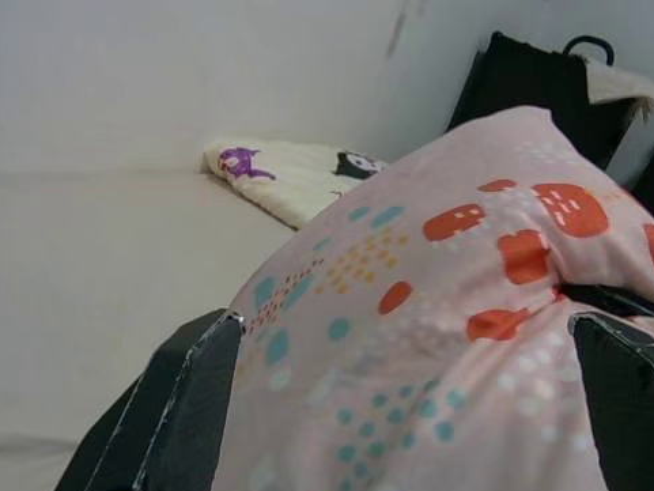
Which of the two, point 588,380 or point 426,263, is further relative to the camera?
point 426,263

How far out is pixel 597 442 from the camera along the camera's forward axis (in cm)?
9.4

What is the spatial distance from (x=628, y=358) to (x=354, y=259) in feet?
0.679

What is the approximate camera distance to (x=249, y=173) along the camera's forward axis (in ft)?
3.761

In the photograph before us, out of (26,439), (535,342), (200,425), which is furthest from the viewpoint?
(26,439)

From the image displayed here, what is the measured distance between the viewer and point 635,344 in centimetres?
8.8

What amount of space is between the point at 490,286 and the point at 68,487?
7.48 inches

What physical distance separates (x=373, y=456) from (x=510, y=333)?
71 millimetres

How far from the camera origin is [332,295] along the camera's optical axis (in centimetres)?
28.0

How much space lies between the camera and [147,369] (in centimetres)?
8.4

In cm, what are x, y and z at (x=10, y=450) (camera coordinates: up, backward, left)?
(-17.5, -48.5, 26.9)

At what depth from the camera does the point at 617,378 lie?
0.089 meters

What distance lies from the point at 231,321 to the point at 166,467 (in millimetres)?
35

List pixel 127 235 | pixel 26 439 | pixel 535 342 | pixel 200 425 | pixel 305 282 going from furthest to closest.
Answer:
pixel 127 235
pixel 26 439
pixel 305 282
pixel 535 342
pixel 200 425

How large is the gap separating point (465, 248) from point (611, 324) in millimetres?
146

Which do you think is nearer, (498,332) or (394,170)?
(498,332)

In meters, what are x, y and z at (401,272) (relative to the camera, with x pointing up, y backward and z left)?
(-0.013, -0.258, -0.035)

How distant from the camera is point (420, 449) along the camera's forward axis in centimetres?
17.8

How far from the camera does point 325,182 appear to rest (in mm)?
1316

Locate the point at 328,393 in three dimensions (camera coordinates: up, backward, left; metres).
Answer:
(-0.060, -0.223, -0.001)

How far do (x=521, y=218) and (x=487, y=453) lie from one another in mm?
118

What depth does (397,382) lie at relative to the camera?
0.682ft

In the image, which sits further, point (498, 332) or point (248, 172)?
point (248, 172)
